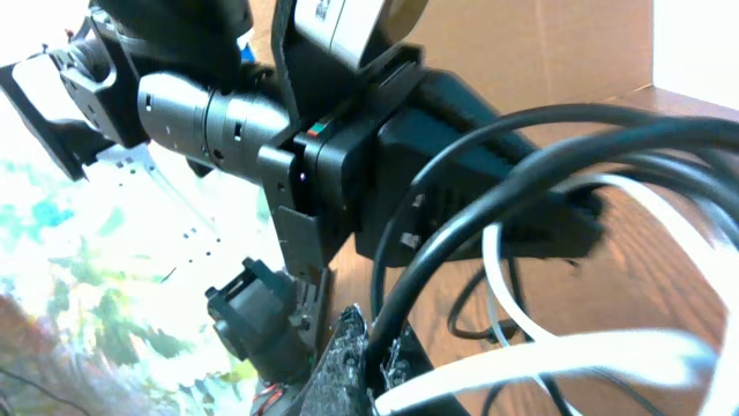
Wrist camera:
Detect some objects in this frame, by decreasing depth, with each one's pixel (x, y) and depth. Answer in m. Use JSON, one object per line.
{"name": "cardboard box", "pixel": [516, 54], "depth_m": 0.807}
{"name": "black cable", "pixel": [508, 326], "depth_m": 0.426}

